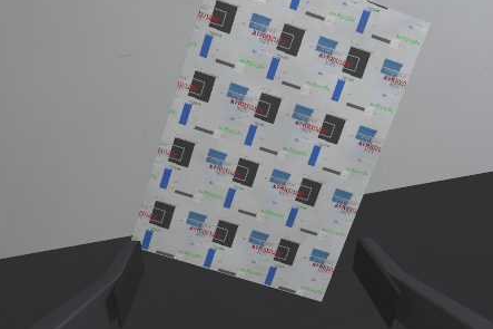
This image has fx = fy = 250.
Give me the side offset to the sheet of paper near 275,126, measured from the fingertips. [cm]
right by 3.8

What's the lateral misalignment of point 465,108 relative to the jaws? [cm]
right by 22.5

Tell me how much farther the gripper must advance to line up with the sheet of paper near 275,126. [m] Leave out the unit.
0.135

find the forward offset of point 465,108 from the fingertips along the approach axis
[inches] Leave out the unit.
5.7

